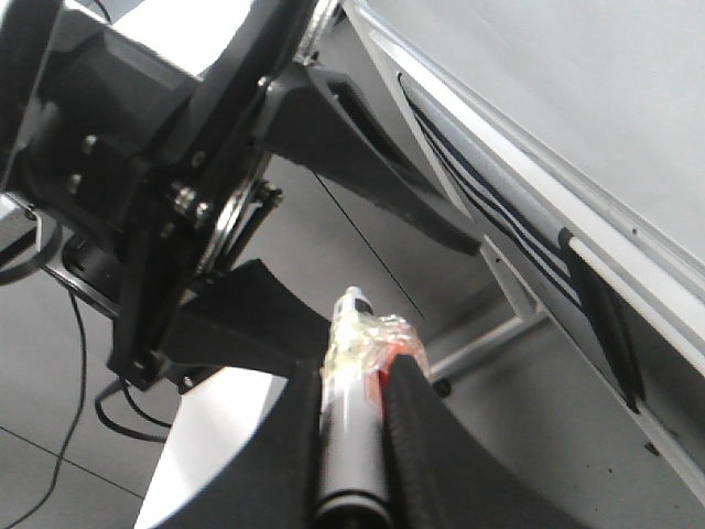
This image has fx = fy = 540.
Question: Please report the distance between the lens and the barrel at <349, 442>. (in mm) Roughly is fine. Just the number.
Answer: 85

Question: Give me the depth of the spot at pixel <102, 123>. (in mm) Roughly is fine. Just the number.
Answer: 159

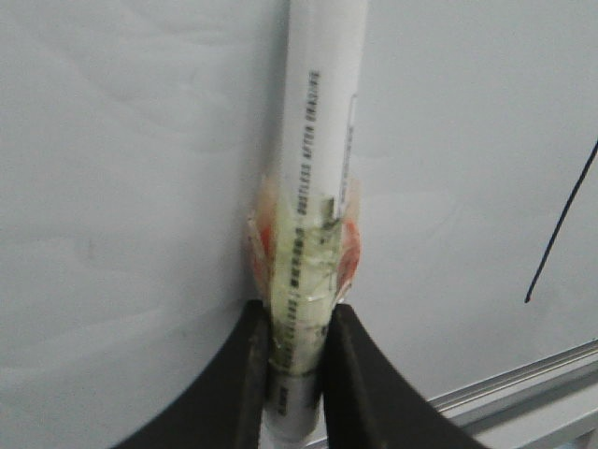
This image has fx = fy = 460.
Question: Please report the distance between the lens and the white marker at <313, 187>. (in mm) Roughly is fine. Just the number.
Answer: 109

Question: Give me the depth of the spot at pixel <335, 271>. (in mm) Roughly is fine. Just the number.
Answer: 117

